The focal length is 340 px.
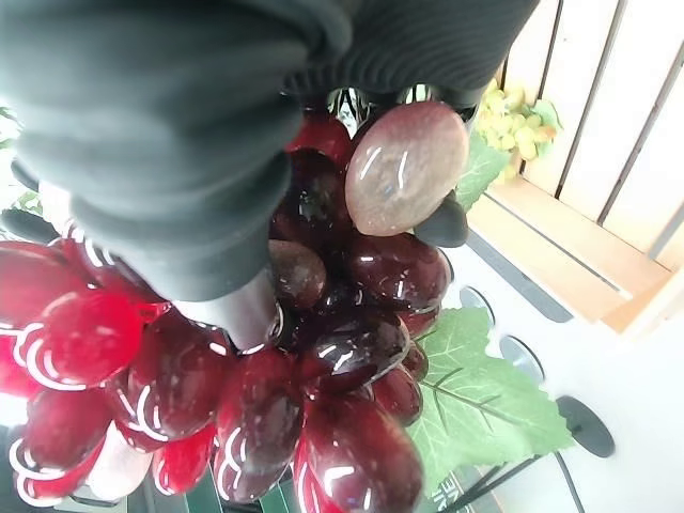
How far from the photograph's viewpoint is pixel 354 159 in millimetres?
85

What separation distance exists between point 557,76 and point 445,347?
16.17 inches

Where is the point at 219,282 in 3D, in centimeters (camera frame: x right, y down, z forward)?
(-2.0, 0.2, 6.4)

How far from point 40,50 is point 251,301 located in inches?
1.93

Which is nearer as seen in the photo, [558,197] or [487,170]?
[487,170]

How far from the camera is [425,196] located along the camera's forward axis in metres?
0.09

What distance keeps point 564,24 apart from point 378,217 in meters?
0.44

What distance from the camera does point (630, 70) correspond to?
0.32m

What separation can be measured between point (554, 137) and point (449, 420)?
1.476 ft

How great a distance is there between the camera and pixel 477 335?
0.567 ft

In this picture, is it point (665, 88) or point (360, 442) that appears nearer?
point (360, 442)

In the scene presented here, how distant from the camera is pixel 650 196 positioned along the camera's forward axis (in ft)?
1.18

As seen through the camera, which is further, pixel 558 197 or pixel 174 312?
pixel 558 197

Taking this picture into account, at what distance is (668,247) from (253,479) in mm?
482

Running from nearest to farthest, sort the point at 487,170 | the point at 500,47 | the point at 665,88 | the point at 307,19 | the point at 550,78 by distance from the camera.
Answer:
the point at 307,19
the point at 500,47
the point at 487,170
the point at 665,88
the point at 550,78

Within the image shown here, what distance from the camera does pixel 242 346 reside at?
0.272 feet

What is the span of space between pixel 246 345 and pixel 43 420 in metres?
0.06

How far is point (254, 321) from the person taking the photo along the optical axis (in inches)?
3.01

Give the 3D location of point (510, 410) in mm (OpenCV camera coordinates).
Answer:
(89, 66, 164)

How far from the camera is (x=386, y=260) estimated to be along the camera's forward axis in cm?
9.3

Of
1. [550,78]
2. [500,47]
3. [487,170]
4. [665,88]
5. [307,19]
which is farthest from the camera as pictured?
[550,78]

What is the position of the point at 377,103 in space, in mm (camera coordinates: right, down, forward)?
(15, -47, 93)

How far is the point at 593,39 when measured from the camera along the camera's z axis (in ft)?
1.11
